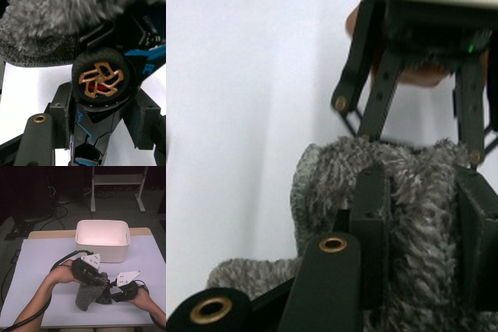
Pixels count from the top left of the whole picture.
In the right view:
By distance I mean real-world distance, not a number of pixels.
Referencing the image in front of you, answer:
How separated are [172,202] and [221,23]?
0.20 metres

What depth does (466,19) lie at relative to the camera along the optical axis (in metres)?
0.14

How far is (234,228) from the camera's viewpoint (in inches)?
10.98

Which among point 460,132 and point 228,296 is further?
point 460,132

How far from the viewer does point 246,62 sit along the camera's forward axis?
35.3 centimetres

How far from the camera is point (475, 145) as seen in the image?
0.496 feet

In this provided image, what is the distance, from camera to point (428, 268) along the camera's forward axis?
0.08 metres

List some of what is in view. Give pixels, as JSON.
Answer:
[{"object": "fuzzy grey knitted sock", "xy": [411, 186]}]

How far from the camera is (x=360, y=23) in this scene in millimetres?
155

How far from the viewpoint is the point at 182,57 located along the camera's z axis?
1.204ft

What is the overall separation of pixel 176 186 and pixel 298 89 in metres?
0.14

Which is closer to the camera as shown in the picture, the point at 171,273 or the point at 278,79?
the point at 171,273

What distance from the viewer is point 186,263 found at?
273 millimetres

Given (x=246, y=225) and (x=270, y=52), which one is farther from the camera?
(x=270, y=52)

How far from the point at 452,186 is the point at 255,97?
273 millimetres

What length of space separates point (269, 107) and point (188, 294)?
0.17 meters

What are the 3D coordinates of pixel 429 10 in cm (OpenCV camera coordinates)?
(4.2, -6.8, 13.9)

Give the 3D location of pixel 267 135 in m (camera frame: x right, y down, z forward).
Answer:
(-0.055, -0.027, 0.312)
